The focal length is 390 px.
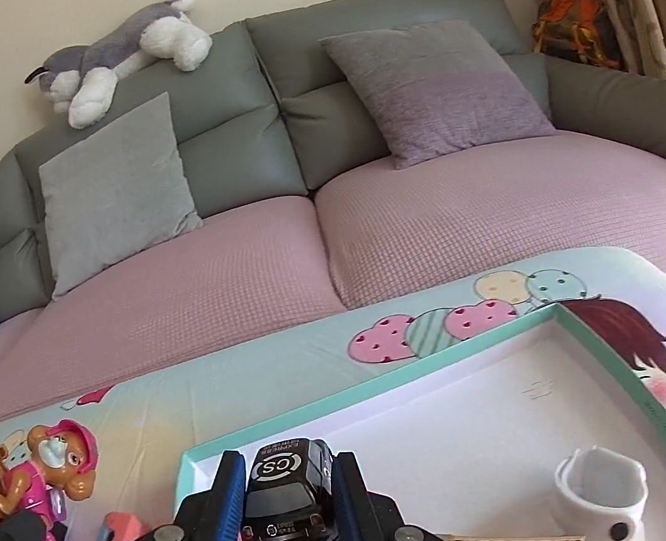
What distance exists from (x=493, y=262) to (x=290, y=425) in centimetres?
29.9

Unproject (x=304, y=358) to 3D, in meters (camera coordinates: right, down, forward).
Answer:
(-0.024, 0.075, 0.323)

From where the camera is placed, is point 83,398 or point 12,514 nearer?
point 12,514

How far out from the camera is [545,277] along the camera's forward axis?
0.328 metres

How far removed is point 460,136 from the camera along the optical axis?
0.728 meters

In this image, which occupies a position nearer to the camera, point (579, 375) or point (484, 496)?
point (484, 496)

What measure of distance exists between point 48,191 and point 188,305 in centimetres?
64.4

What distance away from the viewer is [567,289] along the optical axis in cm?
30.0

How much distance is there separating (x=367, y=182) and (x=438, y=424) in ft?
1.846

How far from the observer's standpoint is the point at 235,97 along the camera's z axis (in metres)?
0.908

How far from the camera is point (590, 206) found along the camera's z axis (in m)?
0.446

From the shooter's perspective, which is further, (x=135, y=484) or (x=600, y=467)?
(x=135, y=484)

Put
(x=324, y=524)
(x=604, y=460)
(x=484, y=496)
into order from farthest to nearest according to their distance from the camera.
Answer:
(x=484, y=496) > (x=604, y=460) > (x=324, y=524)

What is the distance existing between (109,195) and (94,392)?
52.9cm

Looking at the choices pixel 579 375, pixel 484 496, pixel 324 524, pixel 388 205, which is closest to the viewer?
pixel 324 524

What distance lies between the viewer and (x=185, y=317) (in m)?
0.467

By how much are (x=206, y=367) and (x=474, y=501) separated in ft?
0.890

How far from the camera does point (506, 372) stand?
245 mm

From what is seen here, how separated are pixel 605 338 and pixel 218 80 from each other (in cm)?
97.3

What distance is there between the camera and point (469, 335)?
0.948 ft

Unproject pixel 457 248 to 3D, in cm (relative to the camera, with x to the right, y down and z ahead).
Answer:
(14.5, -3.0, 44.0)

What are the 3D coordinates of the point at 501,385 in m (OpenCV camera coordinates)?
(0.116, 0.071, 0.237)

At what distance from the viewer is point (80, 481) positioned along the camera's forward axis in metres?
0.141
